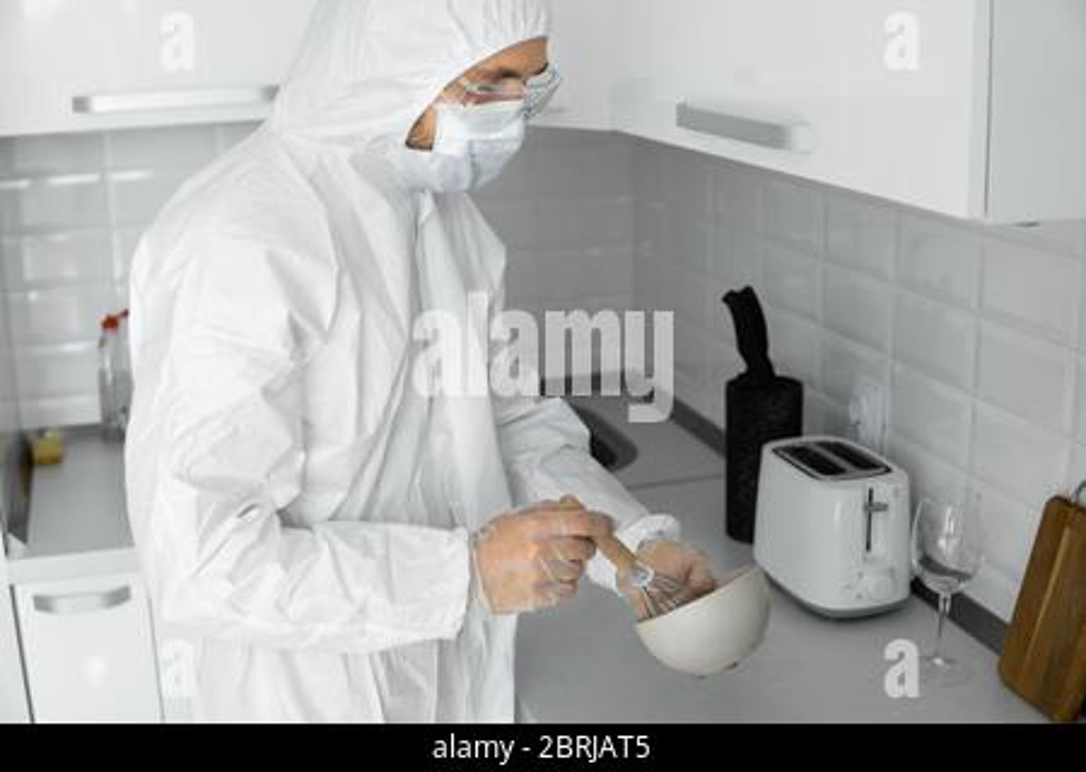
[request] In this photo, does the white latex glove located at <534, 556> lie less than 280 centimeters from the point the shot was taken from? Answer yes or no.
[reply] Yes
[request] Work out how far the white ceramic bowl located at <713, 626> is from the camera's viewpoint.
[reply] 220.5 centimeters
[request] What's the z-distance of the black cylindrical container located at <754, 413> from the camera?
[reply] 272.5 centimeters
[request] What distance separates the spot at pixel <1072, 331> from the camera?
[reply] 228.2 centimeters
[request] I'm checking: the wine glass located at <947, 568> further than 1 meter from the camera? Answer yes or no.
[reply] Yes
